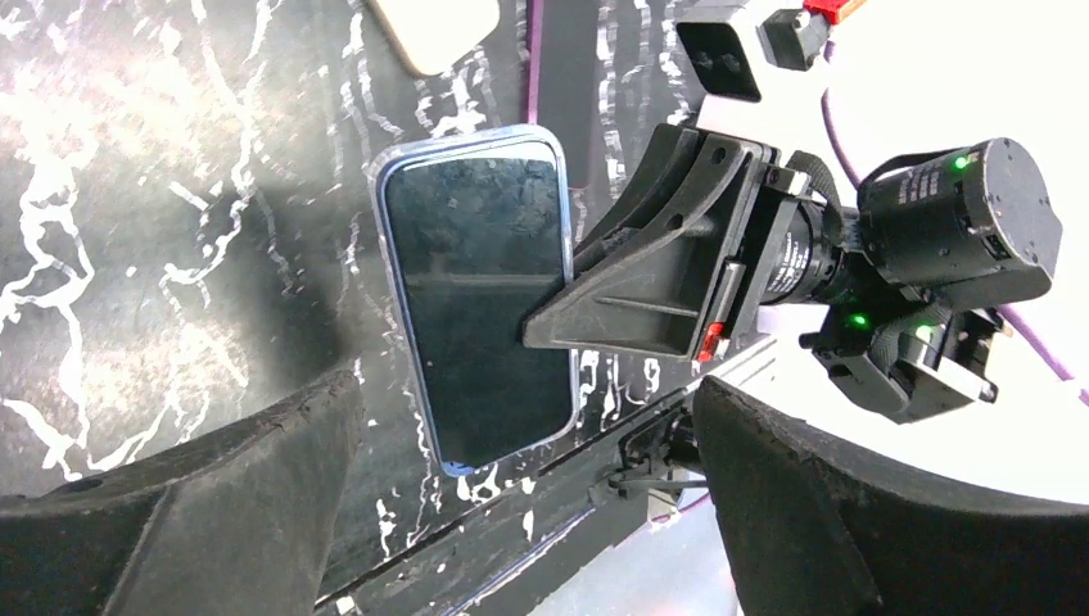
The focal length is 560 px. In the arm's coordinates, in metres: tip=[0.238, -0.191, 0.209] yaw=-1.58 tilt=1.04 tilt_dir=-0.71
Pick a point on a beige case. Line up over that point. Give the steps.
Beige case: pixel (437, 28)
Going straight down, the gripper lands at: (245, 308)
Offset right in the image ≈ 0.116 m
Offset up in the image ≈ 0.156 m
Image right, in the arm's axes = (cos(yaw), sin(yaw)) = (cos(-1.58), sin(-1.58)) = (-0.009, -1.000)
Image up, in the arm's axes = (-sin(yaw), cos(yaw)) = (1.000, -0.009)
Move = offset right × image right + offset up × image up = 0.116 × (-0.009, -1.000) + 0.156 × (1.000, -0.009) = (0.155, -0.117) m
New position = tip + move = (0.238, -0.191) + (0.155, -0.117) = (0.393, -0.308) m
Distance to move = √(0.155² + (-0.117)²) = 0.194 m
Lined up before the move (within 0.02 m)? 0.194 ≥ 0.02, so no
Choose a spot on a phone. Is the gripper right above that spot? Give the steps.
Phone: pixel (470, 191)
Going straight down, the gripper lands at: (245, 308)
Offset right in the image ≈ 0.031 m
Offset up in the image ≈ 0.053 m
Image right, in the arm's axes = (cos(yaw), sin(yaw)) = (cos(-1.58), sin(-1.58)) = (-0.009, -1.000)
Image up, in the arm's axes = (-sin(yaw), cos(yaw)) = (1.000, -0.009)
Move = offset right × image right + offset up × image up = 0.031 × (-0.009, -1.000) + 0.053 × (1.000, -0.009) = (0.053, -0.031) m
New position = tip + move = (0.238, -0.191) + (0.053, -0.031) = (0.291, -0.222) m
Distance to move = √(0.053² + (-0.031)²) = 0.061 m
Lined up (within 0.02 m)? 0.061 ≥ 0.02, so no
